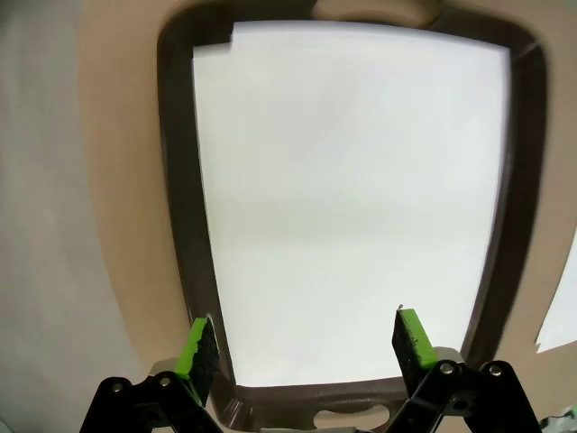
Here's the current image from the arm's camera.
[request] How much distance separates the camera from the spot at pixel [509, 26]? Use centimeters. Number only.
[reply] 17.2
[request] need distance the spot at pixel [278, 373] to the spot at pixel [204, 369]
Use centimeters. Number only.
[reply] 20.7
[request] Is the spot at pixel [380, 342] less than 60 centimeters out from the lens?
[reply] yes
[request] How much distance separates the camera from the spot at pixel [392, 408]? Use centimeters. Number only.
[reply] 32.6
[request] Checking: how far is the spot at pixel [389, 69] from my camera right now? Use centimeters. Number only.
[reply] 20.2
[request] Guess how far the spot at pixel [204, 369] is from the lens. Use centimeters. Number only.
[reply] 11.7
[request] I want to know how far the spot at pixel [278, 373] is from the camera. Use centimeters. Number only.
[reply] 30.4
[request] depth from camera for the spot at pixel [380, 405]
Use centimeters. Number only.
[reply] 32.6
